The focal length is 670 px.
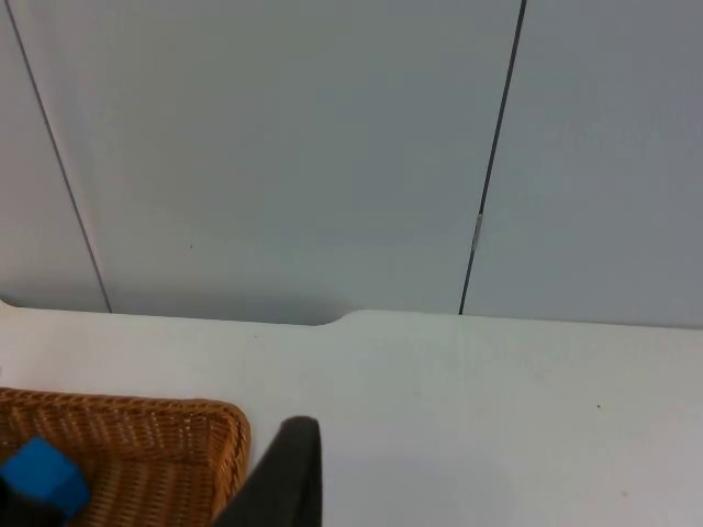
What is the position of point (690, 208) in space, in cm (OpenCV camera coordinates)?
(31.3, -6.9, 62.2)

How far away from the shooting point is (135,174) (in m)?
0.64

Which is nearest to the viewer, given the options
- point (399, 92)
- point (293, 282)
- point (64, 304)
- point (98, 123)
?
point (399, 92)

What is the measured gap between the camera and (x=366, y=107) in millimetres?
568

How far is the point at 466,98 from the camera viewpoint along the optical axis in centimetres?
55.5

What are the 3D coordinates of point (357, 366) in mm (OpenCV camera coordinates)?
(8, 88, 701)

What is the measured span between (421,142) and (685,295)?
341 mm

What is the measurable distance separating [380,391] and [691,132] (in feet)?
1.20

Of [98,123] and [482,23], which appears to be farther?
[98,123]

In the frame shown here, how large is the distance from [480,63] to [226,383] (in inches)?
15.30

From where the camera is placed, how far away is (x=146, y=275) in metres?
0.75

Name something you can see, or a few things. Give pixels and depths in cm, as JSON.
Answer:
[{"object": "wall", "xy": [275, 154], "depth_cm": 61.2}]

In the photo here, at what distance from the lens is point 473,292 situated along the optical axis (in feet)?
2.39

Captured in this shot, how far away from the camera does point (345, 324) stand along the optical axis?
0.75m

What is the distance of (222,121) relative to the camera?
1.939ft

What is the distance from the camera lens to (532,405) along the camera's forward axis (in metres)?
0.67

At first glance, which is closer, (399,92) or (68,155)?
(399,92)

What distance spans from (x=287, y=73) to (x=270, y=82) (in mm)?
17
